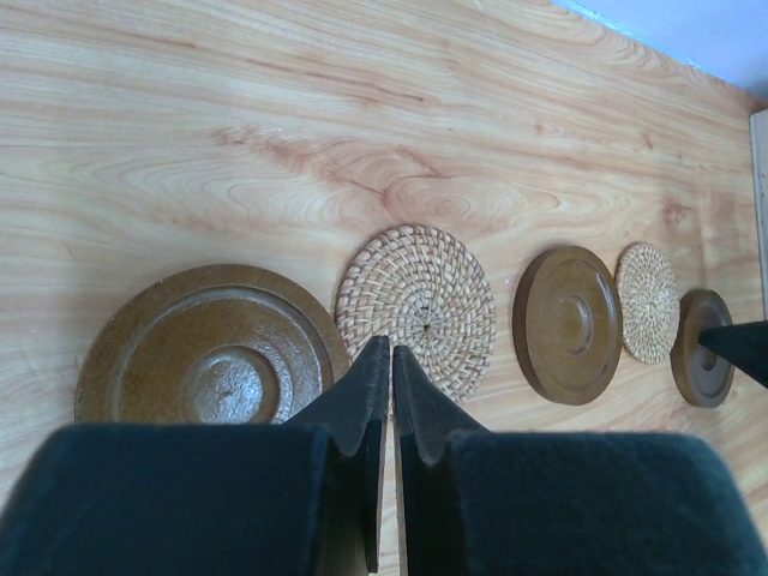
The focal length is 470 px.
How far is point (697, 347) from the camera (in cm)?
42.7
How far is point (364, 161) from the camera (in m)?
0.244
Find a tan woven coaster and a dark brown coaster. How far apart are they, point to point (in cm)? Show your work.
Tan woven coaster: at (414, 288), depth ≈ 25.2 cm
Dark brown coaster: at (702, 372), depth ≈ 42.7 cm
Offset in the image plane ≈ 28.5 cm
Depth offset = 42.7 - 25.2 = 17.5 cm
Straight-line distance = sqrt(offset in the image plane^2 + depth offset^2) = sqrt(28.5^2 + 17.5^2) = 33.4 cm
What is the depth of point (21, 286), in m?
0.163
